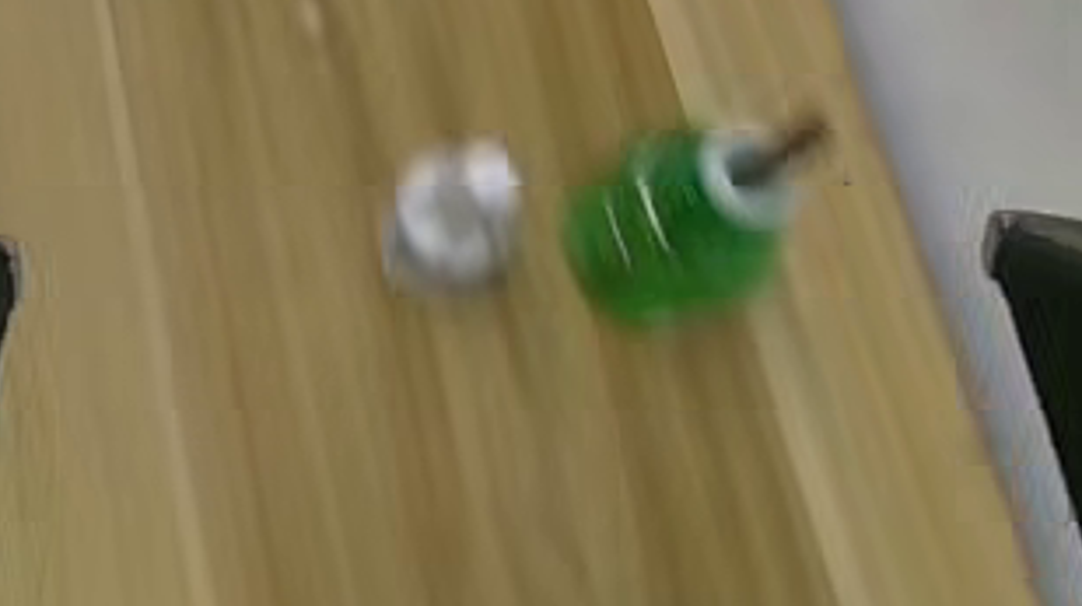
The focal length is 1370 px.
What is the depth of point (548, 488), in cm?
29.0
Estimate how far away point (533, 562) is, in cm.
28.3
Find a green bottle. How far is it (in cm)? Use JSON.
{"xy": [681, 232], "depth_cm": 29.0}
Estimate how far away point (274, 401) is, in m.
0.280
